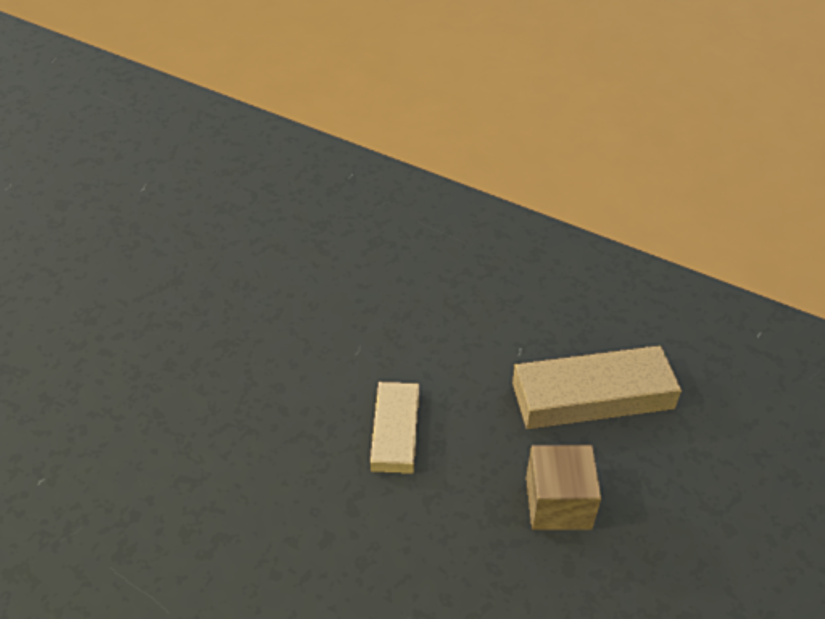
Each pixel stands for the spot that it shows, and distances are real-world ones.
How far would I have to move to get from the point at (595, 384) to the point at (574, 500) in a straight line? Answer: approx. 7.9 cm
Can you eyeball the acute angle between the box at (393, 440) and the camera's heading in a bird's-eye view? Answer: approx. 3°
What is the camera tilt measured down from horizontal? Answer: approx. 47°
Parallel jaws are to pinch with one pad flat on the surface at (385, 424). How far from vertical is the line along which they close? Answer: approx. 0°
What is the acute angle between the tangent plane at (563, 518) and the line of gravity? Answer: approx. 0°
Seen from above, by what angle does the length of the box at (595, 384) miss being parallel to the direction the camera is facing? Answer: approx. 81°
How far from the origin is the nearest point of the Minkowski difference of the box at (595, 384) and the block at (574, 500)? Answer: approx. 3.0 cm
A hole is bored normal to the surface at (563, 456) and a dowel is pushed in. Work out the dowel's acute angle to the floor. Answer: approx. 90°
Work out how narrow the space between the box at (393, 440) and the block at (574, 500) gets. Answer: approx. 5.8 cm
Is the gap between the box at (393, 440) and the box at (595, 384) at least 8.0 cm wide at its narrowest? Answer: nope
